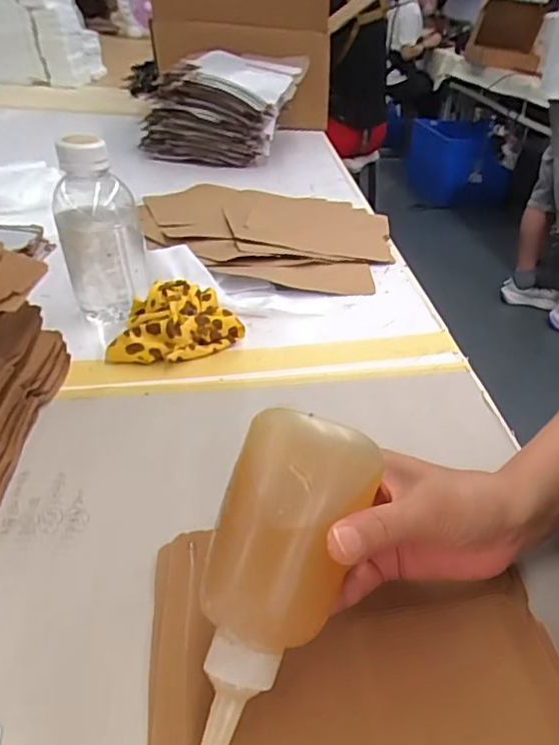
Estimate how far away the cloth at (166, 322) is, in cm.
49.7
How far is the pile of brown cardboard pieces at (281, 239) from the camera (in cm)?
76.1
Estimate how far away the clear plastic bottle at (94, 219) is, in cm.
50.3
